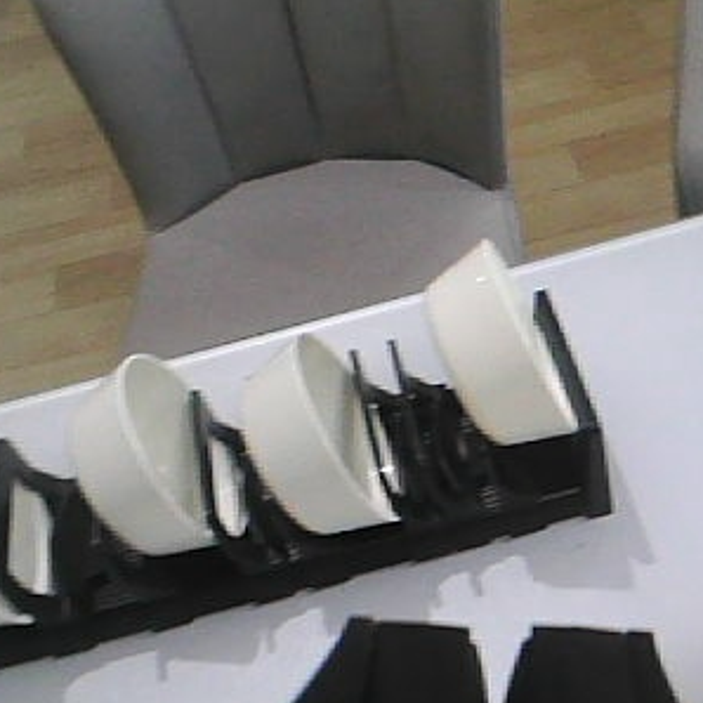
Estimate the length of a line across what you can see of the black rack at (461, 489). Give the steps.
Physical size: about 12.9 cm
Edge pixels: (202, 397), (258, 602)
Size in the image = sqrt((258 - 202)^2 + (602 - 397)^2) = 213 px
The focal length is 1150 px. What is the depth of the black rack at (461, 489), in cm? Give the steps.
Distance from the camera = focal length * physical size / size in the image = 1150 * 12.9 / 213 = 69.6 cm
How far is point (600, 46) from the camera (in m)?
2.590
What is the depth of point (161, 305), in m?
1.343
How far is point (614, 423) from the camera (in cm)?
72.9
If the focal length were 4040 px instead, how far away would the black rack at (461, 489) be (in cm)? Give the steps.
Distance from the camera = focal length * physical size / size in the image = 4040 * 12.9 / 213 = 244.7 cm
